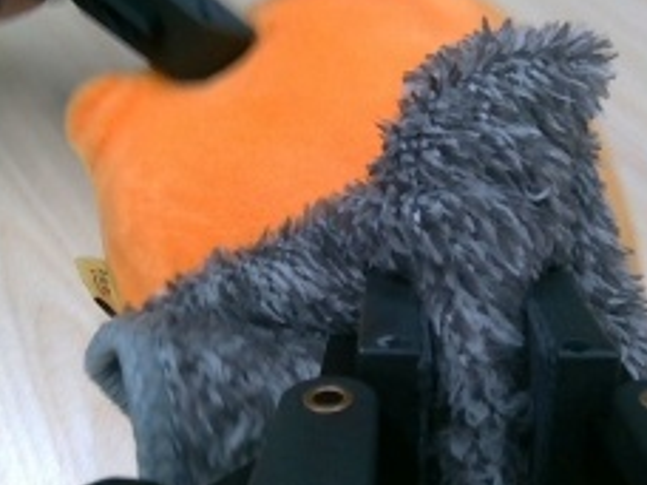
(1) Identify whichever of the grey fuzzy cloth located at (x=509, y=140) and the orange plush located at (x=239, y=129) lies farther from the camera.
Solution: the orange plush
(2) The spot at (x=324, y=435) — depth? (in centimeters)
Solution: 6.3 cm
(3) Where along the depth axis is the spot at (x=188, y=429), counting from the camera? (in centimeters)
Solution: 8.9 cm
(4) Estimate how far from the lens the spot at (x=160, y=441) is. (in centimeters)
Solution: 9.0 cm
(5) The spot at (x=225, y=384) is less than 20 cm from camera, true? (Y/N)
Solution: Y
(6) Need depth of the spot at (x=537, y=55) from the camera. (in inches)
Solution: 3.3 in
